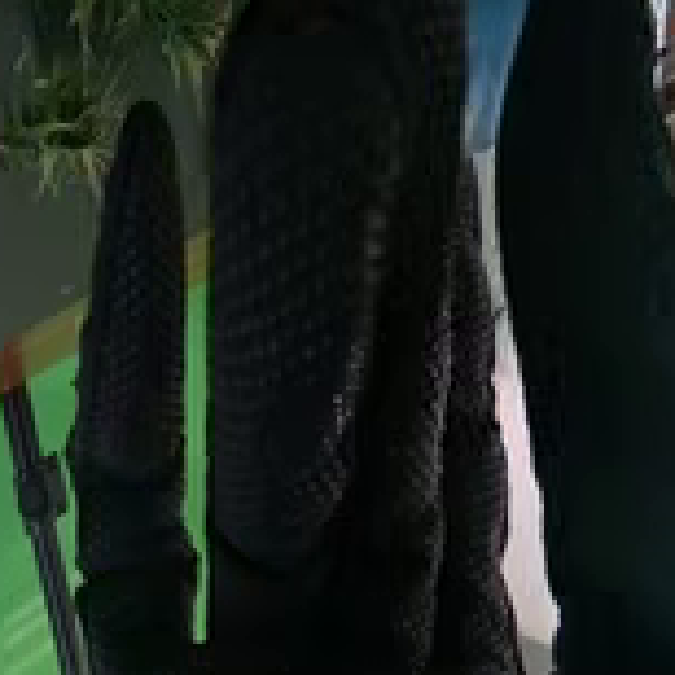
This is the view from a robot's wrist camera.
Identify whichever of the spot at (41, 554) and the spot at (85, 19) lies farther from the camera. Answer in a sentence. Of the spot at (41, 554) and the spot at (85, 19), the camera is farther from the spot at (41, 554).
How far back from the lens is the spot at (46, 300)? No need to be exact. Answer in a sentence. The depth of the spot at (46, 300) is 265 millimeters.
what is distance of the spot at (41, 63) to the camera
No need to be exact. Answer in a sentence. The camera sees the spot at (41, 63) at a depth of 115 millimeters.
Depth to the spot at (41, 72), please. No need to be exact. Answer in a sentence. The range from the camera to the spot at (41, 72) is 115 millimeters.
